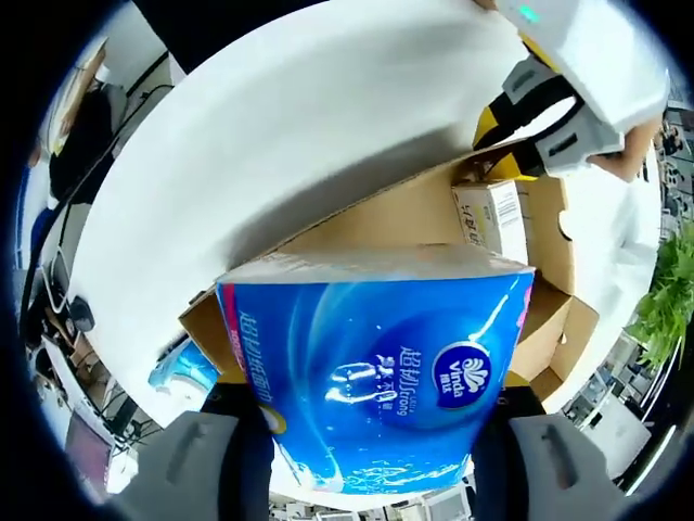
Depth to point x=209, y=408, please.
5.9 centimetres
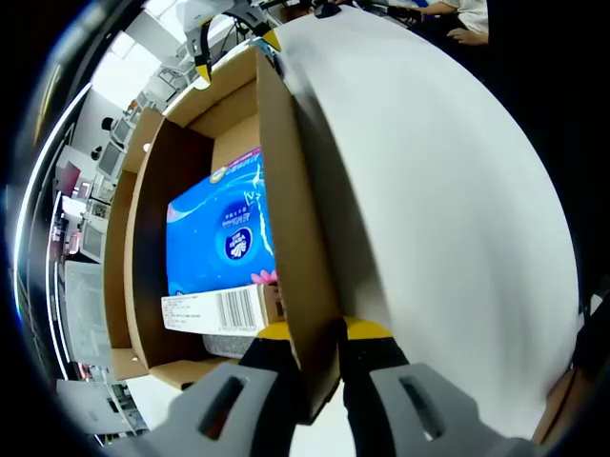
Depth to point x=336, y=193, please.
16.8 centimetres
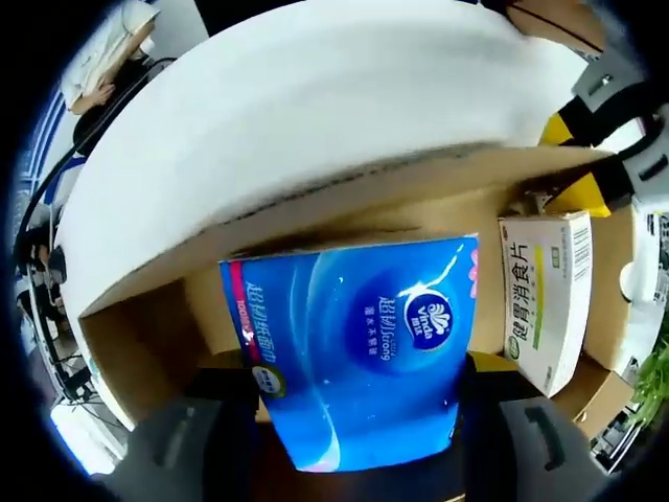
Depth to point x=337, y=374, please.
7.3 centimetres
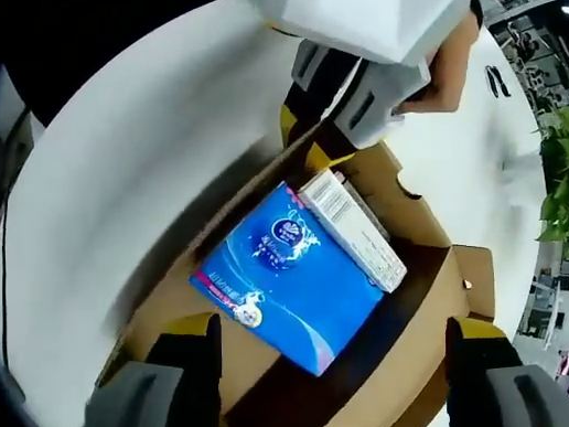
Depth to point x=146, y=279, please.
18.1 centimetres
